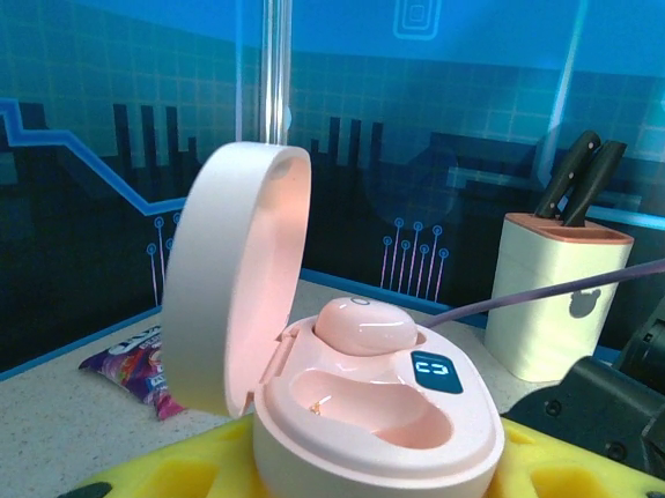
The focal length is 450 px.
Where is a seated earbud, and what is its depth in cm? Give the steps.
Pixel: (364, 327)
Edges: (313, 327), (416, 327)
Apparent size = 416 − 313 = 103 px
Real size ≈ 2.0 cm
Distance from the camera = focal length × real size / apparent size = 450 × 2.0 / 103 = 8.7 cm
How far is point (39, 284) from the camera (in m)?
0.551
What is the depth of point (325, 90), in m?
0.820
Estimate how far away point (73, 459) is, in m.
0.404
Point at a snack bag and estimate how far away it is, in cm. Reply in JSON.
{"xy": [126, 363], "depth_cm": 49.9}
